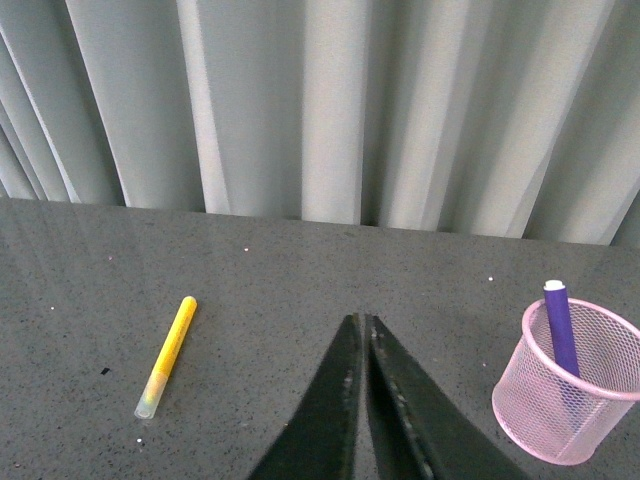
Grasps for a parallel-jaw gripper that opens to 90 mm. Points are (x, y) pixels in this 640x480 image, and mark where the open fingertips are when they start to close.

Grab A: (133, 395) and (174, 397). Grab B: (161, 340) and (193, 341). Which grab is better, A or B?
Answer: B

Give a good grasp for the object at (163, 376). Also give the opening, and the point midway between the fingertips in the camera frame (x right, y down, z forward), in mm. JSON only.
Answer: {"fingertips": [[153, 351], [190, 354]], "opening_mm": 35, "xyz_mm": [-138, 101, 373]}

